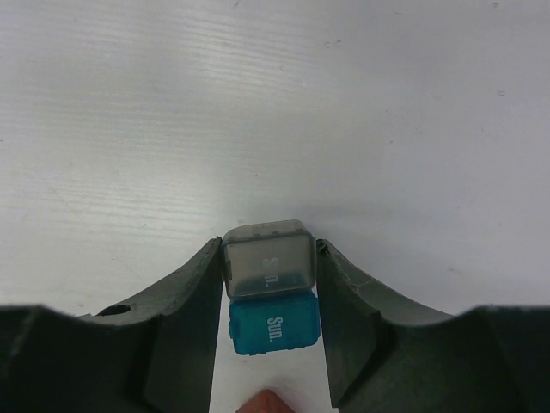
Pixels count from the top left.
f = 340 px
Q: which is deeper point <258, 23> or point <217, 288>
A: Farther: point <258, 23>
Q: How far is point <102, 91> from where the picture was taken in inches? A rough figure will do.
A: Estimated at 7 inches.
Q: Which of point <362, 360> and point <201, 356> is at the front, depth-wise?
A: Point <362, 360>.
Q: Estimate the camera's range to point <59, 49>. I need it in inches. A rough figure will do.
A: Point <59, 49> sits about 6 inches away.
